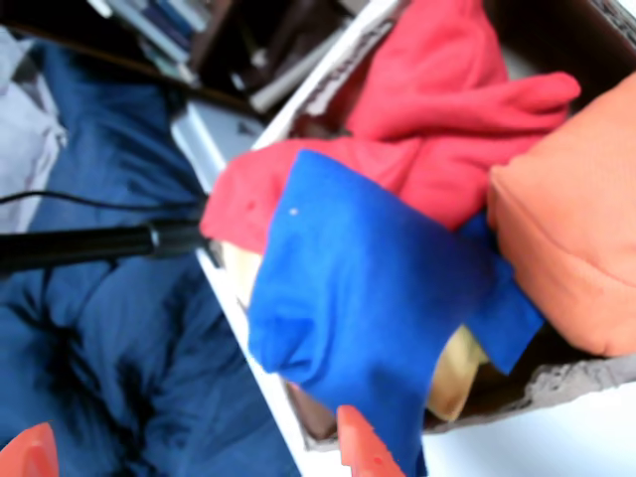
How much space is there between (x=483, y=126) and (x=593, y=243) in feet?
0.179

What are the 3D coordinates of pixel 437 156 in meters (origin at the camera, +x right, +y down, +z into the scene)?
(0.050, -0.036, 0.143)

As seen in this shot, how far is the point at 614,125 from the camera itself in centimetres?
9.2

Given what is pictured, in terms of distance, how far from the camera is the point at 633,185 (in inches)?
3.38

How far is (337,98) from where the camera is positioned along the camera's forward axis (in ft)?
0.550

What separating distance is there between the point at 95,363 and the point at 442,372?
478mm

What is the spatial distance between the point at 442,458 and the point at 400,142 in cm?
19.5

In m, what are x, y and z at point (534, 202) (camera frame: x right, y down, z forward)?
(0.063, -0.012, 0.100)

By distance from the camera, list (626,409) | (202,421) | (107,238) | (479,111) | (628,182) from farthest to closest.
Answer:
(202,421) > (107,238) > (626,409) > (479,111) > (628,182)

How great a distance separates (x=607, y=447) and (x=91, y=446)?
1.636ft

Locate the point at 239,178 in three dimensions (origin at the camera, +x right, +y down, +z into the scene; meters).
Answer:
(-0.037, -0.032, 0.169)

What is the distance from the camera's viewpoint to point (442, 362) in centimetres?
13.5

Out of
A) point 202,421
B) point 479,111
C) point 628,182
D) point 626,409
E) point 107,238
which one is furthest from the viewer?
point 202,421

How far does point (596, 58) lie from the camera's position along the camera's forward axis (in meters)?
0.123

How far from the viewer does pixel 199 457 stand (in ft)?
1.257

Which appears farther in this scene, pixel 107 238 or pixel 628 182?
pixel 107 238

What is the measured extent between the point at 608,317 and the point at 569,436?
116 mm

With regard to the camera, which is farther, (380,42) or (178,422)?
(178,422)

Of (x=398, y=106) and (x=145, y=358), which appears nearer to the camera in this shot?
(x=398, y=106)

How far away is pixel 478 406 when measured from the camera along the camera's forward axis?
5.71 inches

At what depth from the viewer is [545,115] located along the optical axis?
0.117m

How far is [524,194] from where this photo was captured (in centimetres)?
10.1

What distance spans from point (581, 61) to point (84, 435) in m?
0.561
